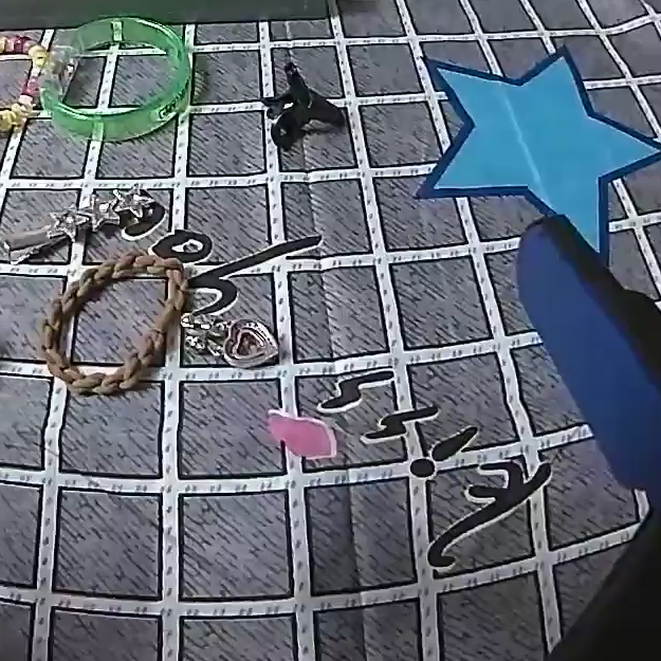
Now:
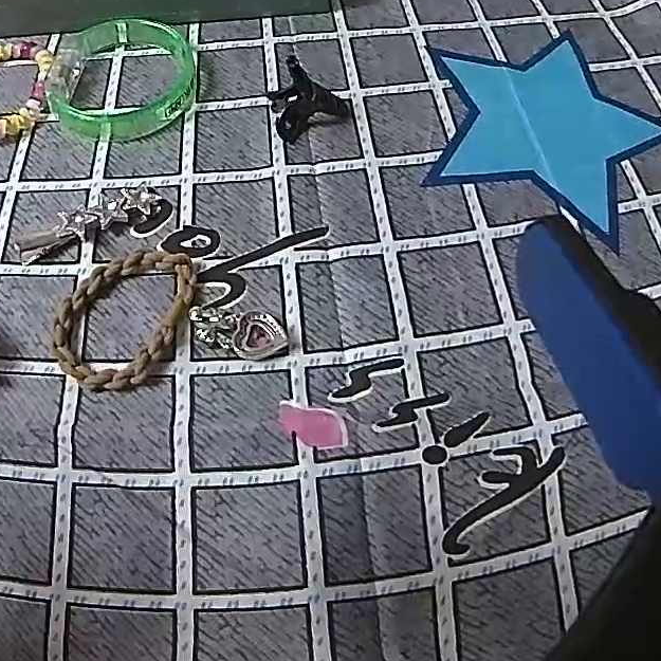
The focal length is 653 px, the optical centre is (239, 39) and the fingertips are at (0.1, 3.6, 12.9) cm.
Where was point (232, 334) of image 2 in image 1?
[222, 341]
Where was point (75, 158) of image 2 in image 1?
[67, 156]
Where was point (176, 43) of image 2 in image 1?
[171, 44]
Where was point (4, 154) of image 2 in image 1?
out of view
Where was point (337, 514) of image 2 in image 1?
[324, 524]
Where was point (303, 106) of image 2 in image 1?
[298, 113]
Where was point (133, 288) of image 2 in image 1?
[123, 291]
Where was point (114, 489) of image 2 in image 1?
[101, 493]
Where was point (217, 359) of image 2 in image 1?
[207, 365]
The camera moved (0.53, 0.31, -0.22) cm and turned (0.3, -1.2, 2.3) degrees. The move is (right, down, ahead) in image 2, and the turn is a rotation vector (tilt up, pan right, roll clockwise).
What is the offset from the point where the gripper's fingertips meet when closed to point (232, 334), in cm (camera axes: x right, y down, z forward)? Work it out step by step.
Match in image 1: (222, 341)
Lens distortion: large, but it has little effect on this depth
Without the rotation = (222, 341) rotated by (-0.3, 1.2, -2.3) degrees = (248, 345)
Shift in x = 248 - 232 = 16 px
Pixels from centre = 248 - 239 = 9 px
Depth = (focal length * move right - pixels from centre * move ahead) / shift = (653 * 0.53 - 9 * (-0.22)) / 16 = (346.09 - (-1.98)) / 16 = 348.07 / 16 = 21.8 cm
Right of the camera ~ -0.3 cm
Down from the camera ~ 10.6 cm
From the fingertips = (right, down, depth) - fingertips = (-0.3, 10.6, 21.8) - (0.1, 3.6, 12.9) = (-0.4, 7.0, 8.9) cm
Would the fingertips close on that exact spot? no
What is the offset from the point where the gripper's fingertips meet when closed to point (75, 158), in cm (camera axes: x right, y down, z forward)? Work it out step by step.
Match in image 1: (67, 156)
Lens distortion: small
Without the rotation = (67, 156) rotated by (-0.3, 1.2, -2.3) degrees = (86, 165)
Shift in x = 86 - 75 = 11 px
Pixels from centre = 86 - 239 = -153 px
Depth = (focal length * move right - pixels from centre * move ahead) / shift = (653 * 0.53 - (-153) * (-0.22)) / 11 = (346.09 - 33.66) / 11 = 312.43 / 11 = 28.4 cm
Right of the camera ~ -7.4 cm
Down from the camera ~ 5.3 cm
From the fingertips = (right, down, depth) - fingertips = (-7.4, 5.3, 28.4) - (0.1, 3.6, 12.9) = (-7.5, 1.7, 15.5) cm
Would the fingertips close on that exact spot? no
